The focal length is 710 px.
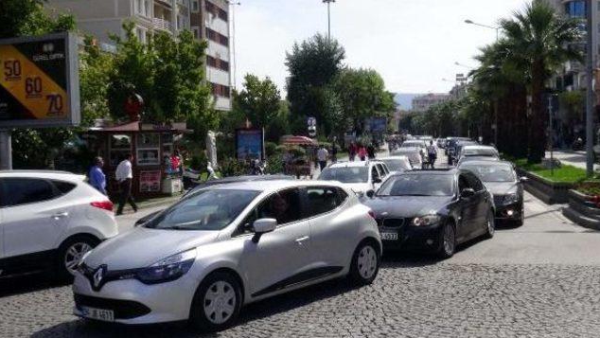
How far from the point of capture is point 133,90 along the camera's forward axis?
38236 mm

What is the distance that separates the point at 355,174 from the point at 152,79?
76.8 feet

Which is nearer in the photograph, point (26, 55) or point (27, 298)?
point (27, 298)

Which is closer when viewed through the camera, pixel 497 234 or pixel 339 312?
pixel 339 312

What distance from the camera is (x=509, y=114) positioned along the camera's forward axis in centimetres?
4845

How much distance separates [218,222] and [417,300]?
2.60 m

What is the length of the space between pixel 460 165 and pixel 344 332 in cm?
1420

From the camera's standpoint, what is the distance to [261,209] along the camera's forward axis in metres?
7.80

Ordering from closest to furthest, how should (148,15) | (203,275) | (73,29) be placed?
(203,275), (73,29), (148,15)

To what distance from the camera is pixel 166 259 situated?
668cm

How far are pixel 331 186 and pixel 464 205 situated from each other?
426 centimetres

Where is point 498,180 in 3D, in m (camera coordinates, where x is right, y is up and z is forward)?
(4.87, -0.28, 17.54)

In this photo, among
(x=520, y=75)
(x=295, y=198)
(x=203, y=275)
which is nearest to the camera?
(x=203, y=275)

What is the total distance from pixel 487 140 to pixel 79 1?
44.1m

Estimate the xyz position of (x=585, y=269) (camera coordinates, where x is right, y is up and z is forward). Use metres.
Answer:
(4.07, -1.43, 10.18)

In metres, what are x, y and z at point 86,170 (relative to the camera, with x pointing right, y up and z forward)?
(-8.54, -0.08, 28.59)

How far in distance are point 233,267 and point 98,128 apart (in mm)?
19898

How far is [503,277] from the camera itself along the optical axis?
31.8 ft

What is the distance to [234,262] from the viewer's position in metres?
7.11

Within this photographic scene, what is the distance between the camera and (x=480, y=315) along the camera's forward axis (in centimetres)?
759

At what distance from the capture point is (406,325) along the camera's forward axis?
7.23 meters

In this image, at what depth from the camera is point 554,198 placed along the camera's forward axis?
21489 millimetres
